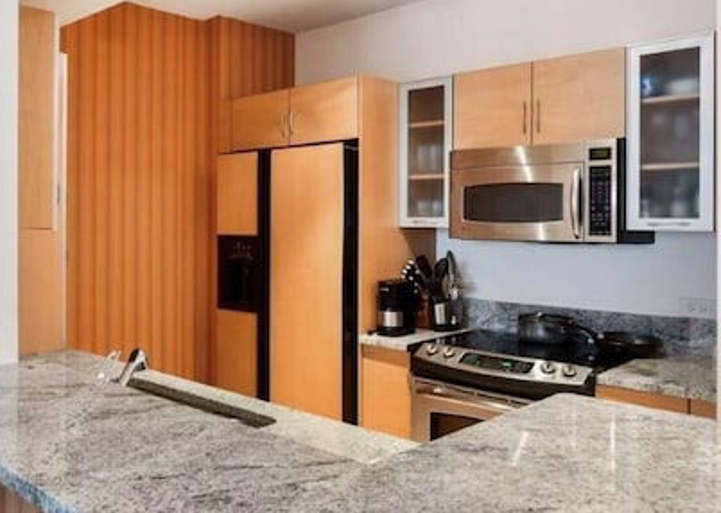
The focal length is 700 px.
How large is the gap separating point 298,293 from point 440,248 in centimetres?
80

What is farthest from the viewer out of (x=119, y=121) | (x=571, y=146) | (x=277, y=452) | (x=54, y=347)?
(x=119, y=121)

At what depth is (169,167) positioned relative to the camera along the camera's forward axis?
3771 millimetres

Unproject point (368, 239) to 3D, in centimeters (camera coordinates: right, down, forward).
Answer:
(4, -9, 336)

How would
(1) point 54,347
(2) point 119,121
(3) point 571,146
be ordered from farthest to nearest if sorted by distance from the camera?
(2) point 119,121
(3) point 571,146
(1) point 54,347

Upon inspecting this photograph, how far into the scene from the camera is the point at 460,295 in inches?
144

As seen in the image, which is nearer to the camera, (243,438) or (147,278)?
(243,438)

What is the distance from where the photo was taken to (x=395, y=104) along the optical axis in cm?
351

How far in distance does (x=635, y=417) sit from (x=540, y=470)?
0.36m

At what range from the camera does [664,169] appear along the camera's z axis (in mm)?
2725

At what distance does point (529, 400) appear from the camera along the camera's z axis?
271 centimetres

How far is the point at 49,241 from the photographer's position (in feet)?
7.79

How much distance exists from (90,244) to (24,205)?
51.2 inches

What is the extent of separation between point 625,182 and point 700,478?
1955 millimetres

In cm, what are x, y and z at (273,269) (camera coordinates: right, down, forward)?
(-46, 7, 364)

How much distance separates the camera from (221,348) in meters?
3.90

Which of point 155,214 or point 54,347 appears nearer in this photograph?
point 54,347

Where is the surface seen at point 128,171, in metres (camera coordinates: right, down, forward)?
(-1.22, -0.45, 3.57)

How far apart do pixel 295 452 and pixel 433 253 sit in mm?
2684

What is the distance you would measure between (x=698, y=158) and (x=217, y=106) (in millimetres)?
2469

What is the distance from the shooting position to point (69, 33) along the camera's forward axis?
3267 millimetres

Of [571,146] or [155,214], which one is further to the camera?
[155,214]

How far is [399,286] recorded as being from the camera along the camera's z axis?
3.38m
